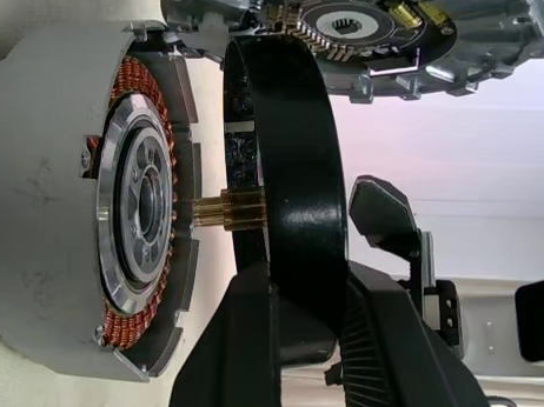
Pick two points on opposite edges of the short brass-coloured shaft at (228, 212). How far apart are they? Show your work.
Physical span ≈ 1.2 cm
Edge pixels: (227, 189), (230, 230)
Span in pixels = √((230 - 227)² + (230 - 189)²) = 41 px
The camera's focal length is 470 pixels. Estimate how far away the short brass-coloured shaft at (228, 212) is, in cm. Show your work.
Distance from the camera = focal length × physical span / span in pixels = 470 × 1.2 / 41 = 13.8 cm
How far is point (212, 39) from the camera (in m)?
0.13
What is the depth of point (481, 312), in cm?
24.5
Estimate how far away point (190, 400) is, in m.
0.06
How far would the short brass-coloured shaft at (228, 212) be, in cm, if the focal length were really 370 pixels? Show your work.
Distance from the camera = focal length × physical span / span in pixels = 370 × 1.2 / 41 = 10.8 cm
